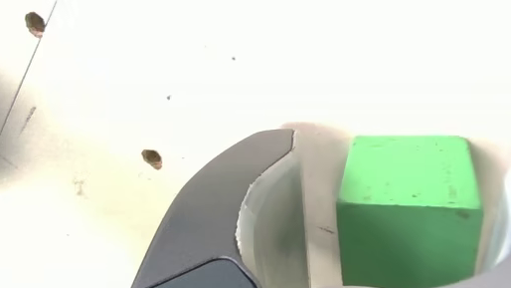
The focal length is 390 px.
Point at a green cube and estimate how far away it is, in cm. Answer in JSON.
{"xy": [410, 209], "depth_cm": 10.6}
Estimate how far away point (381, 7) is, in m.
0.117
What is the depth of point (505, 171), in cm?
13.7
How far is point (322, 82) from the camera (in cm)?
13.5
